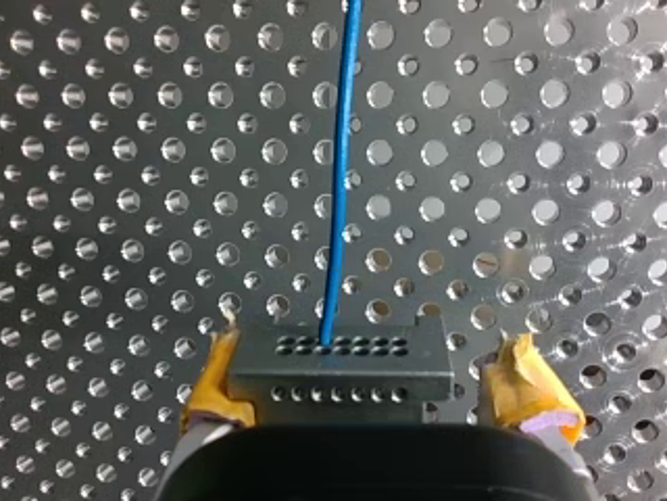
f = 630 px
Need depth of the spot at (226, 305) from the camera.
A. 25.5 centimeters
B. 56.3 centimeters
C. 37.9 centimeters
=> A. 25.5 centimeters
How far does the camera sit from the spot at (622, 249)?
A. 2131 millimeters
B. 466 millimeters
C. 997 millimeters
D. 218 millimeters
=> D. 218 millimeters
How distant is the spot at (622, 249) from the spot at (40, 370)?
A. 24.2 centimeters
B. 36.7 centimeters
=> A. 24.2 centimeters
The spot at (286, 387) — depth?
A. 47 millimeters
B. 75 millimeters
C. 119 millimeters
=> C. 119 millimeters
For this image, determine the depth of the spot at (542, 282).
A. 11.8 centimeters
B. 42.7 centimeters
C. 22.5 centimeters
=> C. 22.5 centimeters
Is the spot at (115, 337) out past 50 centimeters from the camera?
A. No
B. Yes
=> A. No
